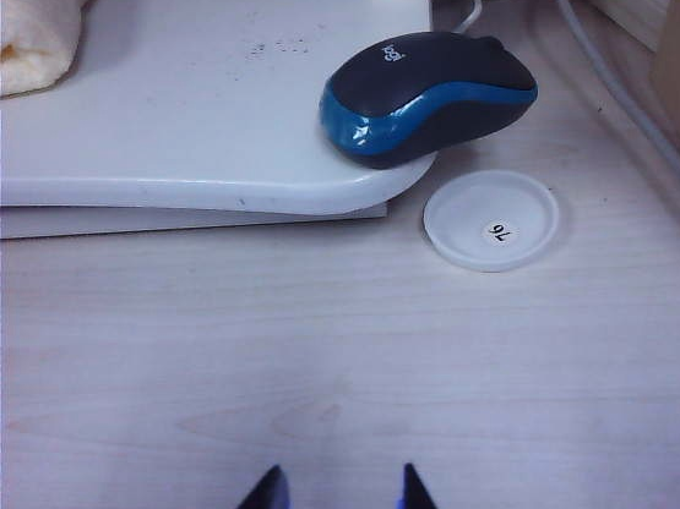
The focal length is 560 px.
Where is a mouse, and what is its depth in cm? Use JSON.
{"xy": [418, 94], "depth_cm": 22.5}
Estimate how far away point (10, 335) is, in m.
0.262
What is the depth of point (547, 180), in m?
0.300
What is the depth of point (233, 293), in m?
0.267
